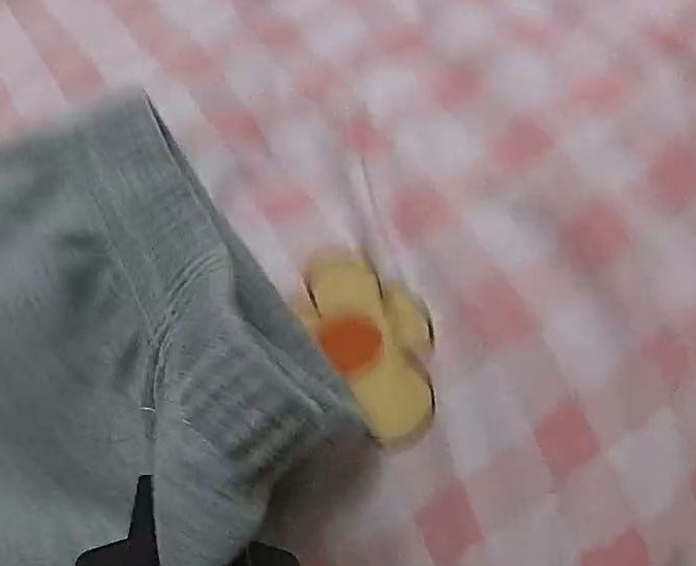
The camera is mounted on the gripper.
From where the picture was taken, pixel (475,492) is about 0.133 meters away.
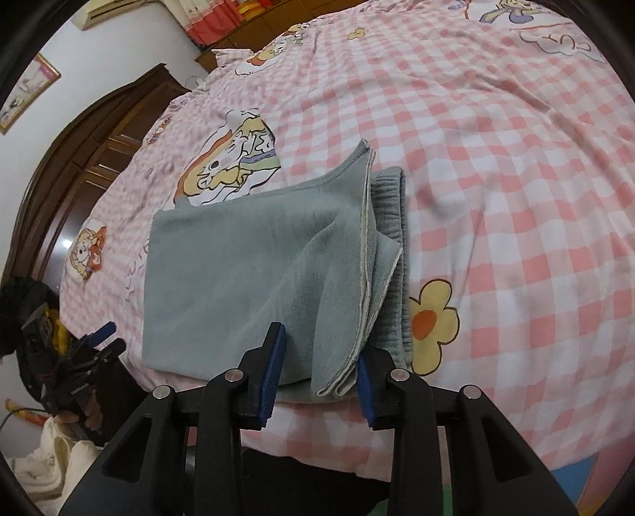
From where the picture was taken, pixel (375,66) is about 0.243 meters away.
